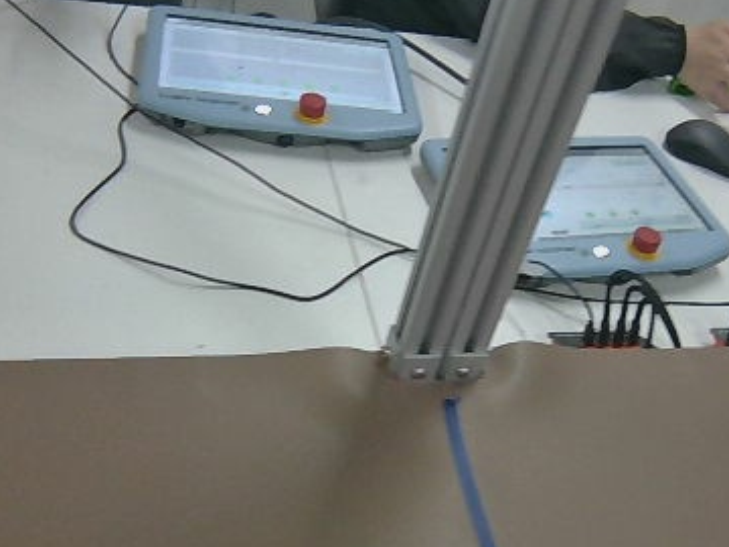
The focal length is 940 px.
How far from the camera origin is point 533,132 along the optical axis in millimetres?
521

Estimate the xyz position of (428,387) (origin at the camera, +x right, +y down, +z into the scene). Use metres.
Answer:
(0.043, 0.078, 0.634)

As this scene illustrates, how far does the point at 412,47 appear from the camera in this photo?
4.113ft

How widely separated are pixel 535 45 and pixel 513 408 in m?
0.26

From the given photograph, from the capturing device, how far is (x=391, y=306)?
2.820ft

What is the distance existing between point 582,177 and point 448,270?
0.50m

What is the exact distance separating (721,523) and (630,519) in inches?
2.57

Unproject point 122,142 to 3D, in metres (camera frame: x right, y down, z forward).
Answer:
(-0.240, -0.129, 0.977)

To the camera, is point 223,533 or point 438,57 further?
point 438,57

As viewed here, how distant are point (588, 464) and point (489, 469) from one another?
0.232ft

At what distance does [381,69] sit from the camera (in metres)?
1.13

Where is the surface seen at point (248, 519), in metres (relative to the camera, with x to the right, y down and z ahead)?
(-0.066, 0.140, 0.534)

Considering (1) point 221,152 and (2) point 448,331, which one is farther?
(1) point 221,152

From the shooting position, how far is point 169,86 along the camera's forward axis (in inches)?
40.03

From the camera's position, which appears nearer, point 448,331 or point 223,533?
point 223,533

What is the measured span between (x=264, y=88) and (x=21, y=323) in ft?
1.32

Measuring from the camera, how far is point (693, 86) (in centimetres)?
126.9

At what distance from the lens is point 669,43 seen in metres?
1.25

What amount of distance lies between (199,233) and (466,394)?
0.36 meters

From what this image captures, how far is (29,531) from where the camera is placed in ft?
1.67

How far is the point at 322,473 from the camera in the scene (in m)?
0.57

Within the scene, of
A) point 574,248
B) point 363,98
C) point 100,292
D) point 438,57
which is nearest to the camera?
point 100,292

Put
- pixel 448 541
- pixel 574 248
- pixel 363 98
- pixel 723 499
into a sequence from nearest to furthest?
pixel 448 541
pixel 723 499
pixel 574 248
pixel 363 98
